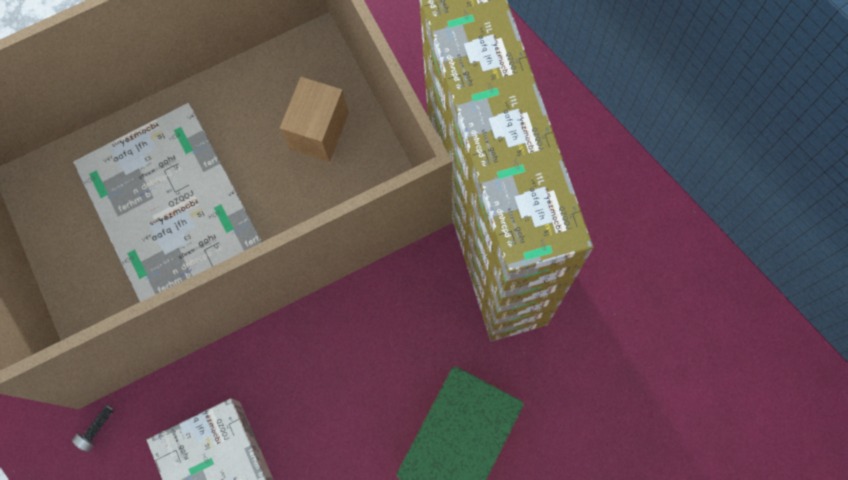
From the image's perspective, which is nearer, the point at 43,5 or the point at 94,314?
the point at 94,314

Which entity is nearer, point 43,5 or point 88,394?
point 88,394

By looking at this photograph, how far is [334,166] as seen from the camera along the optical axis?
34.52 inches

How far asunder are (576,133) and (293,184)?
0.275m

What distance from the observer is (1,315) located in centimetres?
73.5

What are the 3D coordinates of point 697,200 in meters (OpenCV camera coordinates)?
(0.299, -0.043, 1.002)

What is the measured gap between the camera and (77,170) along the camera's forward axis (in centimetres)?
87.1

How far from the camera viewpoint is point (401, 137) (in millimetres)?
847

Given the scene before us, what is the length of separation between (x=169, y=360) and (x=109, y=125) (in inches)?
9.59

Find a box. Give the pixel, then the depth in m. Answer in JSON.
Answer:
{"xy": [501, 165], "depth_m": 0.574}

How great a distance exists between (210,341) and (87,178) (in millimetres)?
198

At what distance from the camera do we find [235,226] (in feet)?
2.793

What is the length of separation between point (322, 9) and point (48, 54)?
266 mm

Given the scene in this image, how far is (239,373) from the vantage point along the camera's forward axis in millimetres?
832

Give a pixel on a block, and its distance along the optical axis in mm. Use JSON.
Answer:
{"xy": [314, 119], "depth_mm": 831}

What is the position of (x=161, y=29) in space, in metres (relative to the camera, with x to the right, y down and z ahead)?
(-0.232, -0.186, 0.812)

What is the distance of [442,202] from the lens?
0.786 m

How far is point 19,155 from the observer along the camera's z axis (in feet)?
2.908

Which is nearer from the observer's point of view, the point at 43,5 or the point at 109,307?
the point at 109,307
